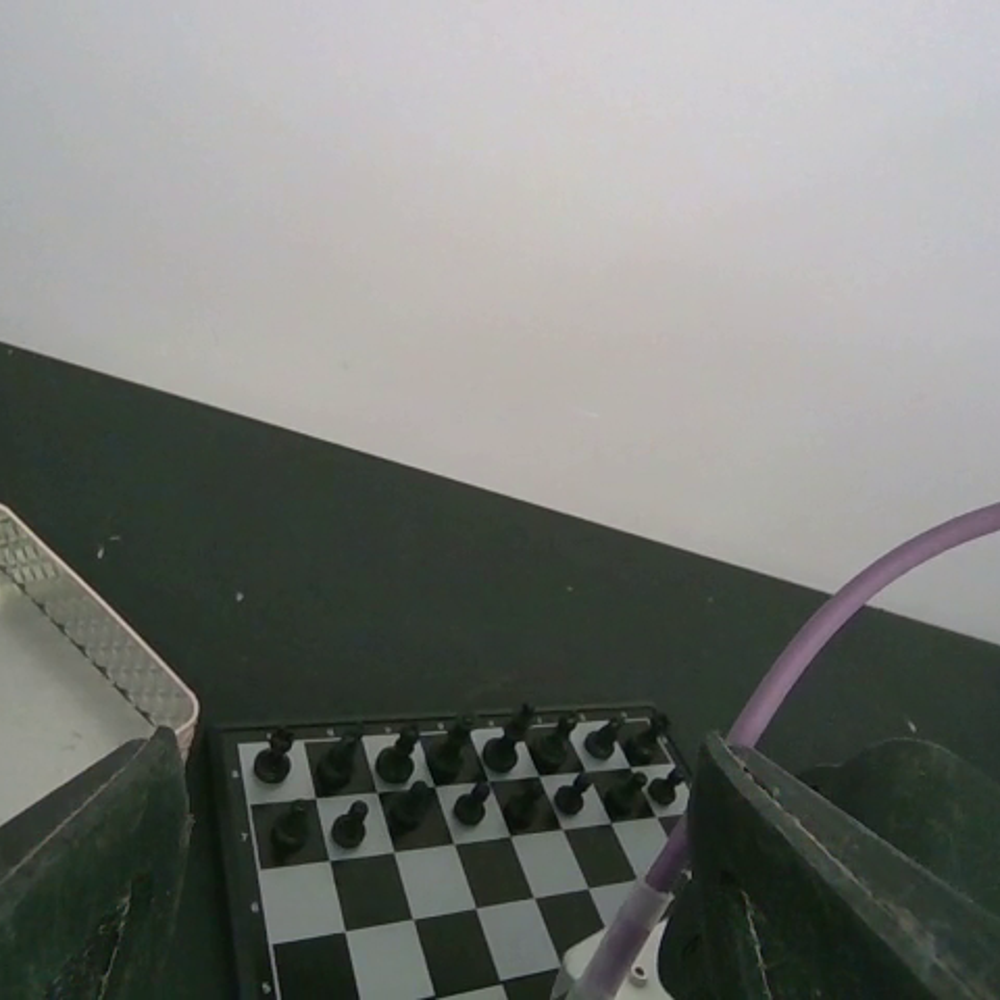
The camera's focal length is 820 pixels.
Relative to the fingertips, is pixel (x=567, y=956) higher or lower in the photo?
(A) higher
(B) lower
B
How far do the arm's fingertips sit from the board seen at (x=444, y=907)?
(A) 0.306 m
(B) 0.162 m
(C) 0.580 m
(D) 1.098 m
A
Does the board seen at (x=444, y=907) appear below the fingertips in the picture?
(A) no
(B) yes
B
